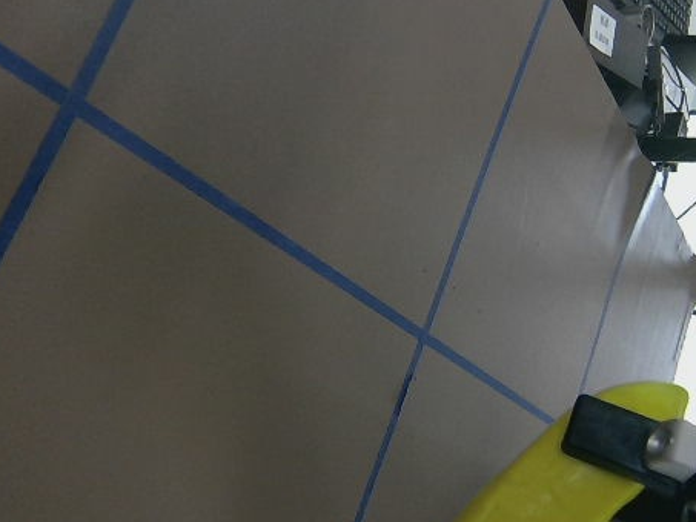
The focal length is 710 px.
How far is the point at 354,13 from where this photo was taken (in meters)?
0.522

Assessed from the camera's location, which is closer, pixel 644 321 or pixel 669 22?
pixel 644 321

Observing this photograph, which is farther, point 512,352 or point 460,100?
point 512,352

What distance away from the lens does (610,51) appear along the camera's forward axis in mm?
976

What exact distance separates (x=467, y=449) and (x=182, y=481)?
375 mm

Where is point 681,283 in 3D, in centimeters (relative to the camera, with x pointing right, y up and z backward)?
(55.5, -3.7, -122.5)

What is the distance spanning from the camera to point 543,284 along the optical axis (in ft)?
2.718

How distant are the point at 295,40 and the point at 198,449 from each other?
11.10 inches

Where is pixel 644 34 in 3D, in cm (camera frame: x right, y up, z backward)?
(43.0, 33.0, -105.3)

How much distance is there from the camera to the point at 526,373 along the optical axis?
831 mm

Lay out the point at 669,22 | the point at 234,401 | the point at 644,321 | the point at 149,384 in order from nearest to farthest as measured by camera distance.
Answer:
the point at 149,384
the point at 234,401
the point at 644,321
the point at 669,22

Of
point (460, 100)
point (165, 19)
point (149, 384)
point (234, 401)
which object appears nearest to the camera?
point (165, 19)

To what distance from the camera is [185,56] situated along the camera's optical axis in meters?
0.415

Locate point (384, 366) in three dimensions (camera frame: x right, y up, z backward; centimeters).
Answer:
(3.1, -9.0, -61.6)

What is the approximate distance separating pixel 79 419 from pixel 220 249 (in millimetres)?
134

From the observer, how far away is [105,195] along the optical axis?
389 mm

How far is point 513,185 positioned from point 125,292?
0.461m

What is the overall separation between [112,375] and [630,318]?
85.0 centimetres

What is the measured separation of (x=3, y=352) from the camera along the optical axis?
0.357m

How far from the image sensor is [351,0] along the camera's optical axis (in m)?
0.517

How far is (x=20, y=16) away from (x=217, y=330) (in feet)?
0.729

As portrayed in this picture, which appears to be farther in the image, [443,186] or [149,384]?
[443,186]

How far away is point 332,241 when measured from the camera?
54.1 centimetres
